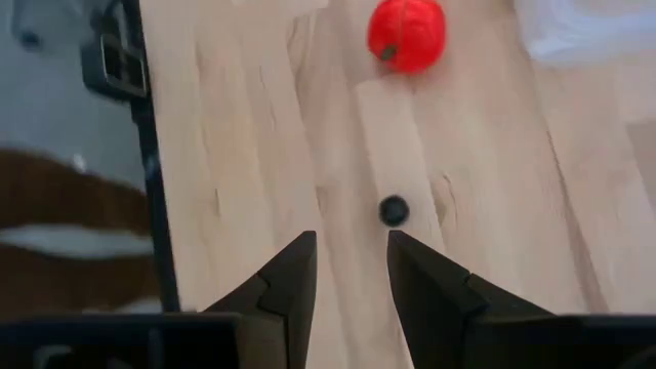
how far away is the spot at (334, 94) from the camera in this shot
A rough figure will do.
Approx. 28 cm
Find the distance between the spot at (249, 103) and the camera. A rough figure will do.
Approx. 30 cm
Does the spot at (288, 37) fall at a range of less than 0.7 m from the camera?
Yes
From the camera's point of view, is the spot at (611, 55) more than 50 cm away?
No
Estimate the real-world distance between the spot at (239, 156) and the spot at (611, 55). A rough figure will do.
Approx. 29 cm
